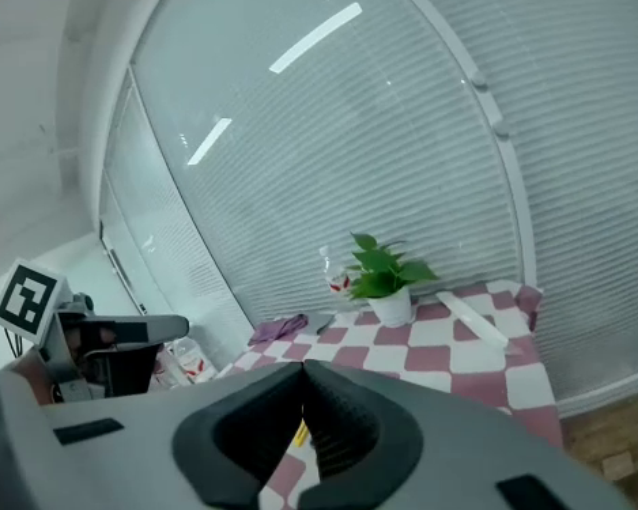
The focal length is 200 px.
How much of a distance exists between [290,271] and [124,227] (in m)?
1.80

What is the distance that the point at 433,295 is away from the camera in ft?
1.67

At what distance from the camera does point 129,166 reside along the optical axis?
3.293 feet

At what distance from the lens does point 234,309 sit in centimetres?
99.5

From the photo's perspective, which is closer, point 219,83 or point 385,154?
point 385,154

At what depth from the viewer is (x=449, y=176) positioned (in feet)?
1.38

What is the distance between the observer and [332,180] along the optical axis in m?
0.55

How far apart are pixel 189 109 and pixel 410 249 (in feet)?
3.17

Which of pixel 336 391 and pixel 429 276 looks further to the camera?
pixel 429 276

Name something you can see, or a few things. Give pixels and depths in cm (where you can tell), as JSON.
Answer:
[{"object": "yellow pen", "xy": [304, 431]}, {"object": "plant", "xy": [385, 275], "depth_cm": 44.7}, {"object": "white strip", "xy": [472, 318], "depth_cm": 36.0}]

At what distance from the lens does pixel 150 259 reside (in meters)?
1.33

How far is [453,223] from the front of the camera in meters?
0.46

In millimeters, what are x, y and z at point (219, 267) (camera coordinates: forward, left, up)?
(940, 488, -60)

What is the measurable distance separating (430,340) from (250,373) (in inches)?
16.26

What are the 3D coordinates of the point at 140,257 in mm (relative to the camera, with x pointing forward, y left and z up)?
(1430, 1553, -19)

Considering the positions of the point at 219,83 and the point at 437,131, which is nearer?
the point at 437,131

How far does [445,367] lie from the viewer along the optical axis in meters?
0.30

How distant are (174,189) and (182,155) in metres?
0.18
